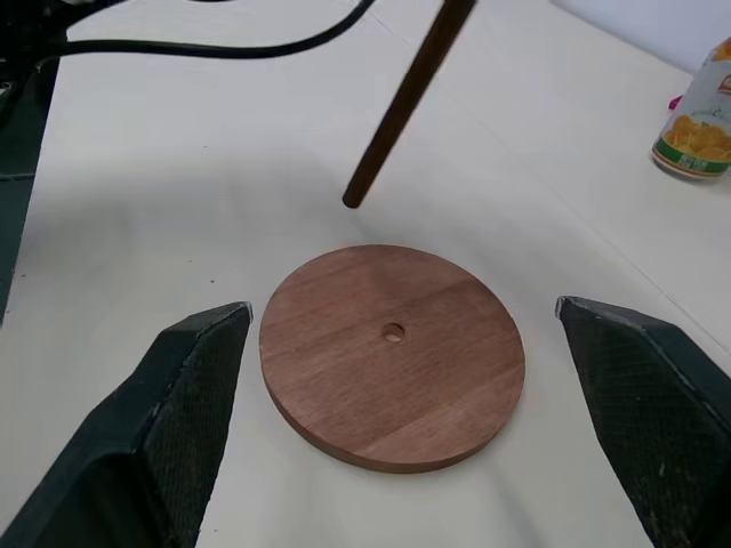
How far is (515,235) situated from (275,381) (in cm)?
20.7

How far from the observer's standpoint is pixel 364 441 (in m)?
0.20

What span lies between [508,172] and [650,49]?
513 millimetres

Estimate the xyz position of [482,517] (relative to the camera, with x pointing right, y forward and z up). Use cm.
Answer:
(5.1, 18.7, -10.2)

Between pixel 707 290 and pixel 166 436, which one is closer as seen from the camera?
pixel 166 436

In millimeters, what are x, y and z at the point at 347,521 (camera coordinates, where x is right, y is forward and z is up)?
(-5, 181, -100)

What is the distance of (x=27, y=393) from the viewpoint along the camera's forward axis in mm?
206

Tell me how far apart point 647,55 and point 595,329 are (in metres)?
0.78

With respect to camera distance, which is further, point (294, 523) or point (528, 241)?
point (528, 241)

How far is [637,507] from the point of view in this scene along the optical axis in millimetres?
73

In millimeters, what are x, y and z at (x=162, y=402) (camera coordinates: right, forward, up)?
(-27, 61, -18)

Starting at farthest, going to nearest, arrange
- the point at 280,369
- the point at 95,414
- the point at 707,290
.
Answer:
the point at 707,290, the point at 280,369, the point at 95,414

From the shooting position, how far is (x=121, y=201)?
0.31m

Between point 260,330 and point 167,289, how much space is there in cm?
6.7

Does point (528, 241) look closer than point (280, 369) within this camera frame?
No

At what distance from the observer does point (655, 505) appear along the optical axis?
0.226ft

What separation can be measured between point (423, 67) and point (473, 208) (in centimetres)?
16.4

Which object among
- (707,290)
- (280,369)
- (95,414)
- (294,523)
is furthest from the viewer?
(707,290)

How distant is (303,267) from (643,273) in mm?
240

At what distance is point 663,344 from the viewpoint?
70 millimetres

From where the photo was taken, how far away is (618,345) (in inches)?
3.12

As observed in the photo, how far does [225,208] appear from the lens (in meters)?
0.31

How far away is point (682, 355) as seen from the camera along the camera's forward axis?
0.07 m
